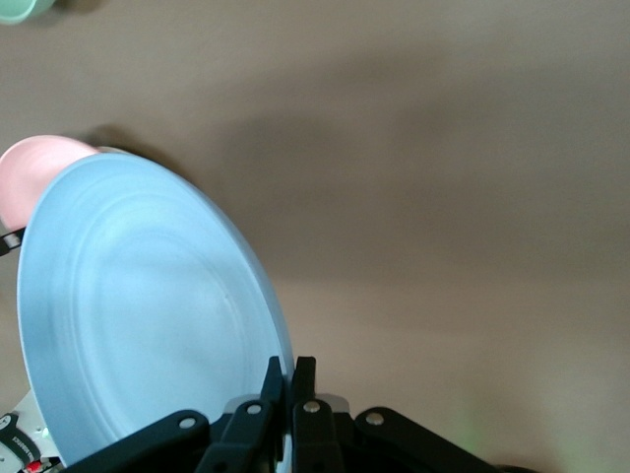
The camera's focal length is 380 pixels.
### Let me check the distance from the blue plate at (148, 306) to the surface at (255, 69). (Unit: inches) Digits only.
11.3

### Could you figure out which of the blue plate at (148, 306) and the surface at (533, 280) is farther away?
surface at (533, 280)

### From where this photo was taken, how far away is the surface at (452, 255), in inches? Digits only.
16.8

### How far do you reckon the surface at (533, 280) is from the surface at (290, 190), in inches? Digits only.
11.3

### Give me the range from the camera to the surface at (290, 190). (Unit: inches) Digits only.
17.9

